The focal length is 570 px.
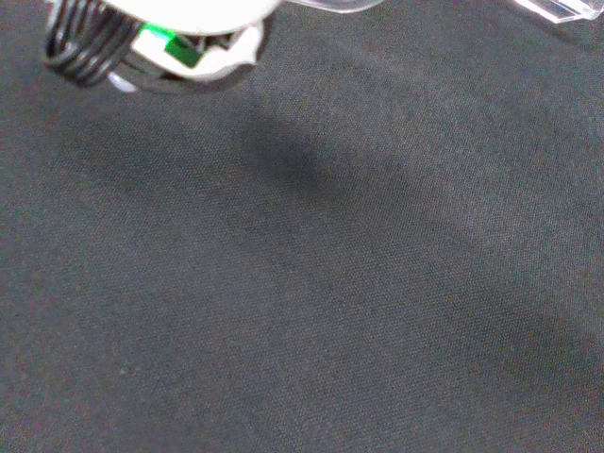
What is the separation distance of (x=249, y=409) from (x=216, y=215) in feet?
0.167

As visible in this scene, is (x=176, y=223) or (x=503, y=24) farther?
(x=503, y=24)

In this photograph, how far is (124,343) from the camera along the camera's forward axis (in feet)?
0.441

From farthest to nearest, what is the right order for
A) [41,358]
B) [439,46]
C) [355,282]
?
[439,46] > [355,282] > [41,358]

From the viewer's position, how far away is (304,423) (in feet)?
0.448

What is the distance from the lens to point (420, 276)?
16.3 centimetres

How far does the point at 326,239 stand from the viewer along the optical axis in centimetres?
16.0

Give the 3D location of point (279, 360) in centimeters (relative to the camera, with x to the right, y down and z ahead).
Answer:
(-0.6, 3.3, 14.2)

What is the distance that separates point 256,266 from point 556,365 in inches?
3.44

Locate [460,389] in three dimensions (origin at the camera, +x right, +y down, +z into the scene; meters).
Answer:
(0.040, 0.042, 0.151)

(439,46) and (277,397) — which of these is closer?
(277,397)

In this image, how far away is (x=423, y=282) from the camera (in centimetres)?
16.2

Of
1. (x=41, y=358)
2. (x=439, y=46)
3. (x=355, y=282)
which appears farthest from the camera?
(x=439, y=46)

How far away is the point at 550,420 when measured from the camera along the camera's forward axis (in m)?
0.153

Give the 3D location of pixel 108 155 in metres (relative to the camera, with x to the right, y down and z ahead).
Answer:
(-0.052, -0.019, 0.155)

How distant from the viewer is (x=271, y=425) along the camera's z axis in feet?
0.442

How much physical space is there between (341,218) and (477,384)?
5.7 cm

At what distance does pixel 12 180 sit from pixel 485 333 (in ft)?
0.427

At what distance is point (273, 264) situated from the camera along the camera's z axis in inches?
6.02

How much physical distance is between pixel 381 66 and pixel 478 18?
5.1cm

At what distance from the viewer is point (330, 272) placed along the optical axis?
15.6 cm

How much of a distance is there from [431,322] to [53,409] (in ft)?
0.312

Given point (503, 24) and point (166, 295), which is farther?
point (503, 24)
